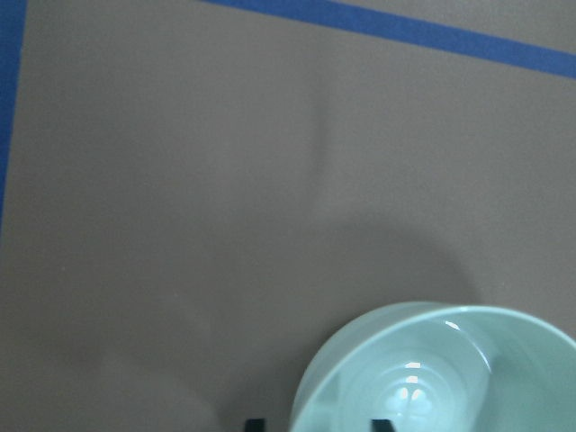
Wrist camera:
### Distance of point <17, 78> from the lens? A rough figure will do.
15 centimetres from the camera.

### Judge whether point <506, 415> lies more than 40 centimetres away from the camera.
No

### How far is point <102, 402> from point <125, 75>? A rough figure will do.
13 centimetres

### Which one's further back, point <472, 366> or point <125, 75>?
Point <472, 366> is the more distant one.

### Where along the depth axis is point <122, 417>, counting from the camera? A rough figure will do.
17 centimetres, roughly.

### Camera-to-point <216, 297> range? A rough figure will do.
Maybe 17 centimetres.

### Judge whether point <102, 402> lies more than 11 centimetres away from the camera.
Yes

### I need the actual distance from point <506, 415> to point <216, 297>, not the on-screen one. A rough figure will do.
13 centimetres

